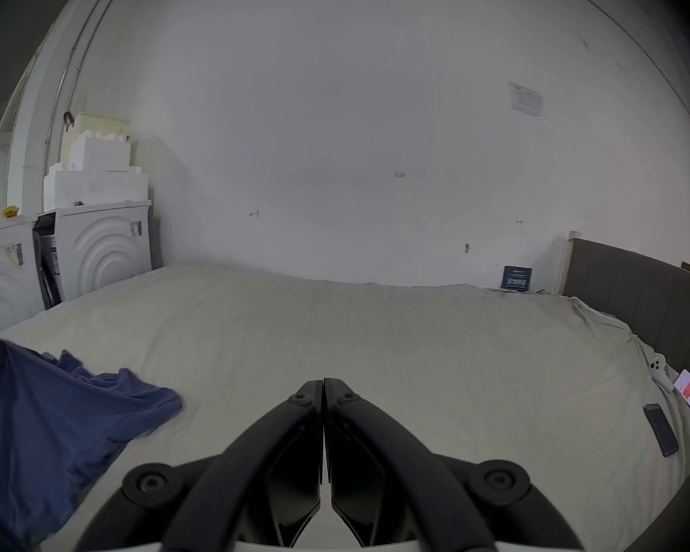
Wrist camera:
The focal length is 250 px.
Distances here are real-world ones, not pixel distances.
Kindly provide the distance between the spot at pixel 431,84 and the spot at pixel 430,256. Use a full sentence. The distance from the spot at pixel 431,84 to the spot at pixel 430,256 is 79.4 centimetres.
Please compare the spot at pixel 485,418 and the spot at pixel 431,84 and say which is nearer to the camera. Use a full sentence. The spot at pixel 485,418 and the spot at pixel 431,84 differ in depth, and the closer of them is the spot at pixel 485,418.
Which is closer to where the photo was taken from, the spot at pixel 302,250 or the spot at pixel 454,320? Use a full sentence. Looking at the spot at pixel 302,250 and the spot at pixel 454,320, what sits nearer the lens is the spot at pixel 454,320.
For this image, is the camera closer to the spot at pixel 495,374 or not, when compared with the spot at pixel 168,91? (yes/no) Yes.
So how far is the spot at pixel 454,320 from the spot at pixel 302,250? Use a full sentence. The real-world distance between the spot at pixel 454,320 and the spot at pixel 302,250 is approximately 69.8 centimetres.
